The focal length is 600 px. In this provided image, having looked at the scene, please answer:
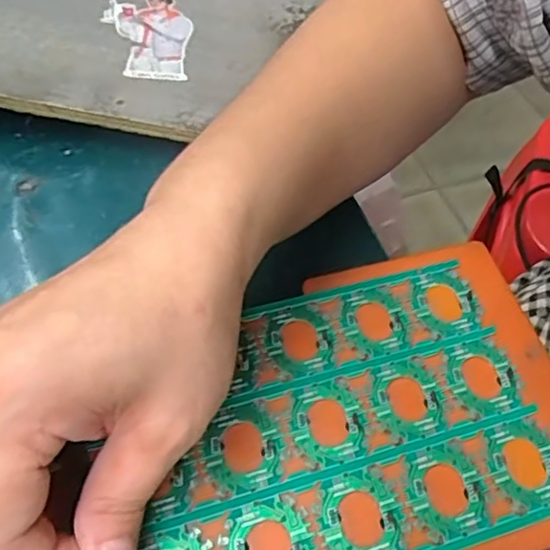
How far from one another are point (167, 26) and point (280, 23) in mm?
74

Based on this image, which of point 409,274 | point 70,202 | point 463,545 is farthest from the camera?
point 70,202

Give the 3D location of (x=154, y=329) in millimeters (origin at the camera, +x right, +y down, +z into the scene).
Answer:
(-34, 16, 179)

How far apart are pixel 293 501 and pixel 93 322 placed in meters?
0.10

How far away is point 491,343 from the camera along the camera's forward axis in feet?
0.83

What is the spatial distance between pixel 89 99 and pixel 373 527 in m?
0.26

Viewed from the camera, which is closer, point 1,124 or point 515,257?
point 1,124

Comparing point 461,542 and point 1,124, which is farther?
point 1,124

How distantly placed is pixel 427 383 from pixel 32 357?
15.0cm

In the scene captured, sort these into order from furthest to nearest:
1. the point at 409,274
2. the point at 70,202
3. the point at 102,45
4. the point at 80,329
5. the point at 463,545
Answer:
1. the point at 102,45
2. the point at 70,202
3. the point at 409,274
4. the point at 463,545
5. the point at 80,329

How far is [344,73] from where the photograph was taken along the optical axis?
257 millimetres

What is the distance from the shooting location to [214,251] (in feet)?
0.65

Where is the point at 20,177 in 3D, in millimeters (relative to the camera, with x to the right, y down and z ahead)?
(-130, -50, 338)

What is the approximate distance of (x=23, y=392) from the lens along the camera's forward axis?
16.2 cm

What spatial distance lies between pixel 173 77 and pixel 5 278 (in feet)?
0.48

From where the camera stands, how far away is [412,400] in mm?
238

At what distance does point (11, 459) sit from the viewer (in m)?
0.16

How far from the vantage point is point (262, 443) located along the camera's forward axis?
23.1cm

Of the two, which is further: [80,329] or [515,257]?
[515,257]

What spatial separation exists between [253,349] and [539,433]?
12.3 centimetres

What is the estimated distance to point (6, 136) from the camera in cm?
35.7

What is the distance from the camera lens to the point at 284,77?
254 millimetres

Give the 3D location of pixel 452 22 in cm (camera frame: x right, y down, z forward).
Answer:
(8.8, -12.4, 29.3)
